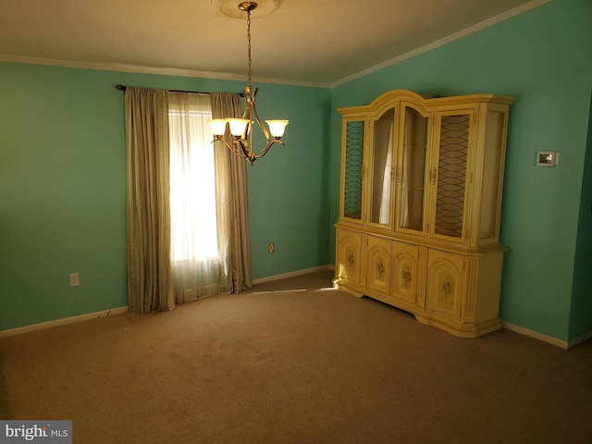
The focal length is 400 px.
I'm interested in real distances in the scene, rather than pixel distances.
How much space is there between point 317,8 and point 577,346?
3102 millimetres

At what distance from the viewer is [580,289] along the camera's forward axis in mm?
2982

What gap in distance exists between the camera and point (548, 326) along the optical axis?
3.06m

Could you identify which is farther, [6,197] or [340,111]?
[340,111]

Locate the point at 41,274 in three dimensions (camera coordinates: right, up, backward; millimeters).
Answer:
(-2278, -467, -3559)

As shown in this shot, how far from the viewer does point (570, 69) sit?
2781mm

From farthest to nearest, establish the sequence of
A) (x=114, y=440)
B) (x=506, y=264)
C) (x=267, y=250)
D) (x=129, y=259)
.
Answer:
1. (x=267, y=250)
2. (x=129, y=259)
3. (x=506, y=264)
4. (x=114, y=440)

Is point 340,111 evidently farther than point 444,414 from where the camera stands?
Yes

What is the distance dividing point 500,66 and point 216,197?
2877mm

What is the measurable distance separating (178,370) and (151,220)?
63.7 inches

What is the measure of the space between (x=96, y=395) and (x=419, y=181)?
299 centimetres

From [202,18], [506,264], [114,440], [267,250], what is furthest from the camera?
[267,250]

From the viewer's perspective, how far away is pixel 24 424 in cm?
226

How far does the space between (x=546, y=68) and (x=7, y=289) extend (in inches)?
184

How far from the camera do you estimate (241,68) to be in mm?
4105

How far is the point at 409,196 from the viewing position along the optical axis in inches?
145

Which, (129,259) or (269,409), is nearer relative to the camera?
(269,409)

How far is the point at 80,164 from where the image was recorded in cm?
363

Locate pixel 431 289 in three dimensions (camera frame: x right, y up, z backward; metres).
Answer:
(1.18, -0.59, -3.45)

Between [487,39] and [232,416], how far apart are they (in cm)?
335

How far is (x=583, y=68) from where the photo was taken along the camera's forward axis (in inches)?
107

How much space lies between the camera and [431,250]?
11.2 feet

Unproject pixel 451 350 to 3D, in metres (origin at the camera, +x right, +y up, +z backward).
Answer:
(1.18, -0.97, -3.02)
